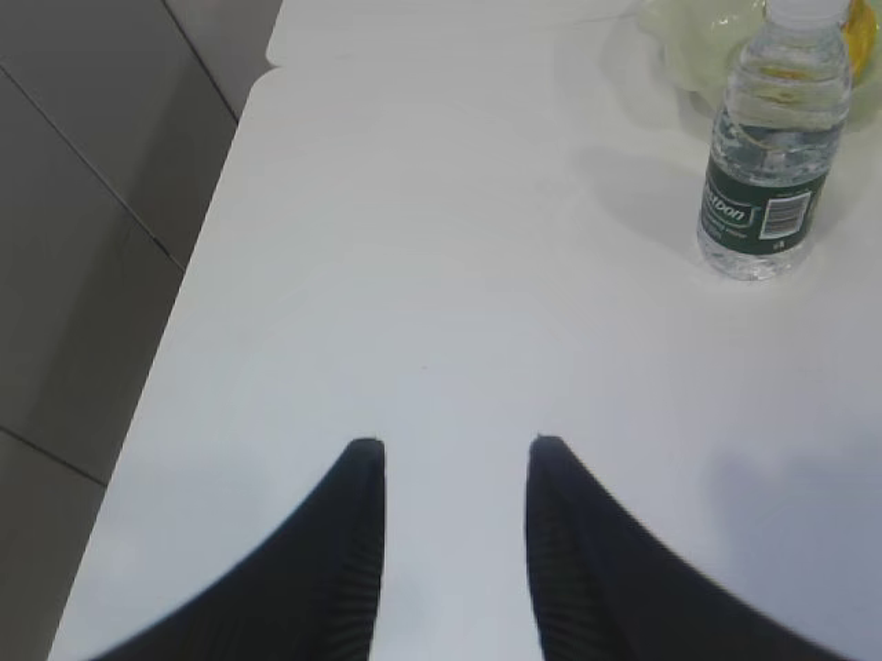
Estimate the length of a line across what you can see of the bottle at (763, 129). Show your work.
True size ~ 5.9 cm
Endpoints: (716, 115), (837, 151)
Size in the image = sqrt((837 - 716)**2 + (151 - 115)**2) = 126 px
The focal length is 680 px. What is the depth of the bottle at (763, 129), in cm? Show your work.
Depth = focal length * true size / size in the image = 680 * 5.9 / 126 = 31.8 cm
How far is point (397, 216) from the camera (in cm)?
49.7
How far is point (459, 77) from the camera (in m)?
0.573
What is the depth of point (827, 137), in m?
0.320
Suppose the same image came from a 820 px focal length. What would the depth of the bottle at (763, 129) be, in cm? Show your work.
Depth = focal length * true size / size in the image = 820 * 5.9 / 126 = 38.4 cm
